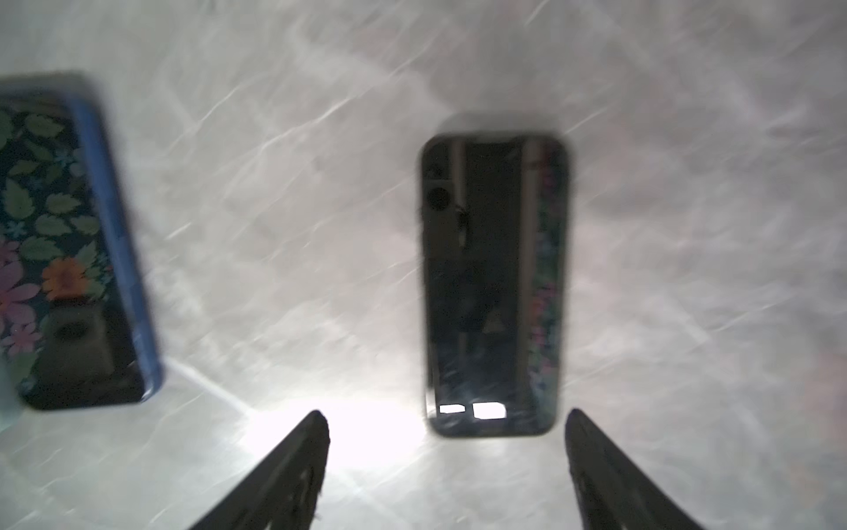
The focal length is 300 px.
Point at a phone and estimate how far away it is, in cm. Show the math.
Pixel: (492, 179)
Edges: (494, 134), (494, 435)
Span in pixels = 435 − 134 = 301 px
Physical span ≈ 15.4 cm
Depth = focal length × physical span / span in pixels = 300 × 15.4 / 301 = 15.3 cm
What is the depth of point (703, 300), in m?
0.16
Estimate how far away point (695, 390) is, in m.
0.17
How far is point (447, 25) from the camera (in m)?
0.14
